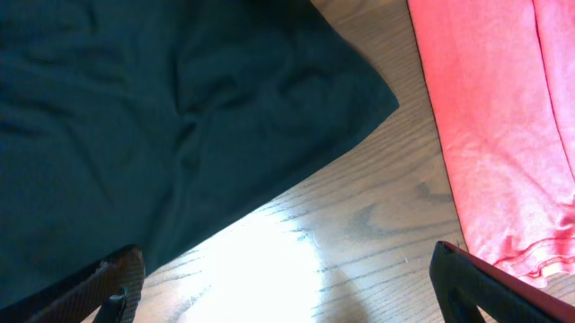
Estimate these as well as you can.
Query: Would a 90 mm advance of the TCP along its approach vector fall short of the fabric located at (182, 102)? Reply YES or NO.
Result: YES
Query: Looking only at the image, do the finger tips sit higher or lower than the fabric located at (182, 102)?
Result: lower
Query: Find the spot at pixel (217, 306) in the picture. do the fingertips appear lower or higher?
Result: higher
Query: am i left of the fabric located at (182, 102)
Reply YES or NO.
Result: NO
